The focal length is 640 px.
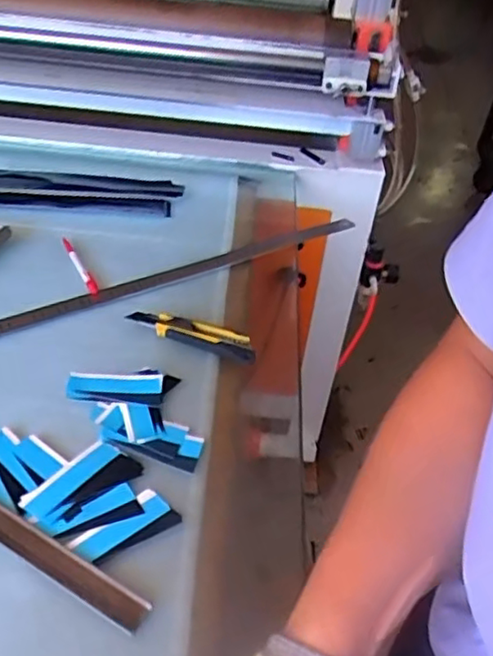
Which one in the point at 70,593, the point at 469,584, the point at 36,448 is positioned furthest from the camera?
the point at 36,448

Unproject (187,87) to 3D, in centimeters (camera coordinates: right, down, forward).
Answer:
(-9.9, -40.5, 110.2)

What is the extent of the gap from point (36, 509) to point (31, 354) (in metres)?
0.216

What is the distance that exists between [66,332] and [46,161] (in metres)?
0.488

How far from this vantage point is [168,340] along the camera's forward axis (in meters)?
0.752

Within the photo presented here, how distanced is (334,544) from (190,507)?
0.802 feet

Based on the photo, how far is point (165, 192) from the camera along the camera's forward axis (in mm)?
1033

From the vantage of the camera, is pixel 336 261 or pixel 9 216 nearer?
pixel 9 216

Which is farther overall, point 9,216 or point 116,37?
point 116,37

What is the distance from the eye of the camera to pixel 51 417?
0.649 m

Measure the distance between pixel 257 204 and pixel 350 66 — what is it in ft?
0.888

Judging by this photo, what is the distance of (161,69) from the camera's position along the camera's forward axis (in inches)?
42.78

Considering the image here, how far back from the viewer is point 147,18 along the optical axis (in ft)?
3.463

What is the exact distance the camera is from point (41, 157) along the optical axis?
44.77 inches

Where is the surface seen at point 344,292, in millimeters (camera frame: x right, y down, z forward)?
(202, -71, 1322)

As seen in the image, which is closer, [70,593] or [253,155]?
[70,593]

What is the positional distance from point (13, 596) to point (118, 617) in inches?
3.48

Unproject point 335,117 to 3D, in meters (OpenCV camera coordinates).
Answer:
(0.160, -0.377, 1.167)

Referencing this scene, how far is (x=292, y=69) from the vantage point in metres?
1.098

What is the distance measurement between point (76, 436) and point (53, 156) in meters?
0.672

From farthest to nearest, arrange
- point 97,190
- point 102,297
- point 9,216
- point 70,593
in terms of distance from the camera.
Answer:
point 97,190 → point 9,216 → point 102,297 → point 70,593

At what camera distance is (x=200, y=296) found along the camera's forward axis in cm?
88.0

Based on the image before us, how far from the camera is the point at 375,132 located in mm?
1143
